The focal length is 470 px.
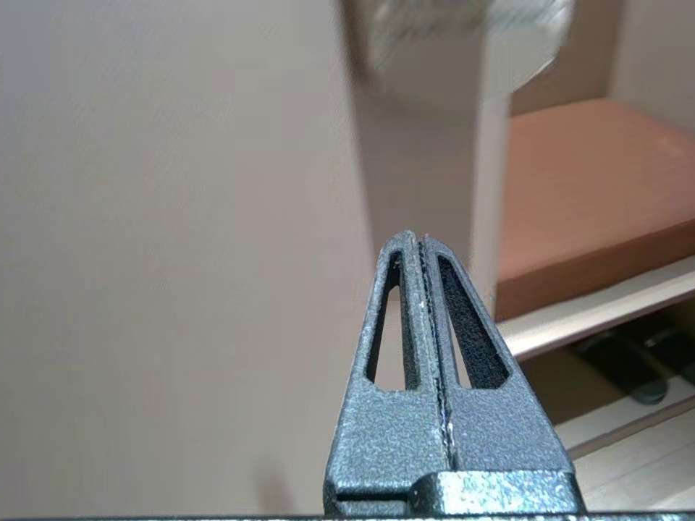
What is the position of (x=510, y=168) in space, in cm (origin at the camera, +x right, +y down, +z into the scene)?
(28.7, -16.2, 81.9)

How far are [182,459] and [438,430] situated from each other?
0.367 m

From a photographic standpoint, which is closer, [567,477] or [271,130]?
[567,477]

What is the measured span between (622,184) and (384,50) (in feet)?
2.221

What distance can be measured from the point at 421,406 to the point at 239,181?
218mm

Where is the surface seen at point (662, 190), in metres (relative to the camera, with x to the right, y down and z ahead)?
(0.496, -0.110, 0.711)

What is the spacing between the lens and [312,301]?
1.099 ft

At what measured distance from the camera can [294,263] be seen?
0.312m

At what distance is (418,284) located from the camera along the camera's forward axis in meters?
0.099

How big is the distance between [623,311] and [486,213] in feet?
1.464

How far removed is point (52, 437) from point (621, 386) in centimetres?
100.1

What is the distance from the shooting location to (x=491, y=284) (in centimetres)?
38.9

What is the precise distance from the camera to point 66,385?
0.305 m

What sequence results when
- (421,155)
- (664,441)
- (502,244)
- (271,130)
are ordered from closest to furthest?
(271,130)
(421,155)
(502,244)
(664,441)

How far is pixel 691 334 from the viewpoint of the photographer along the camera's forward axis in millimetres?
987

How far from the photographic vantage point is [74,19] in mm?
205

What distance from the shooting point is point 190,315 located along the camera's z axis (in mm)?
307

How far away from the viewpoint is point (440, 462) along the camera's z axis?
6.6 centimetres

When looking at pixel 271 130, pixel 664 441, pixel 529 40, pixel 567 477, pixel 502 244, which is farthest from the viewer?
pixel 664 441

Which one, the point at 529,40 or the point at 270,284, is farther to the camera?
the point at 270,284

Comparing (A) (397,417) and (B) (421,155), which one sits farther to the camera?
(B) (421,155)

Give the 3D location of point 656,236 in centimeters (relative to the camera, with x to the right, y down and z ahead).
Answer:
(45.3, -3.5, 65.9)

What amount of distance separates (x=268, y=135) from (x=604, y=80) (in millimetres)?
1009
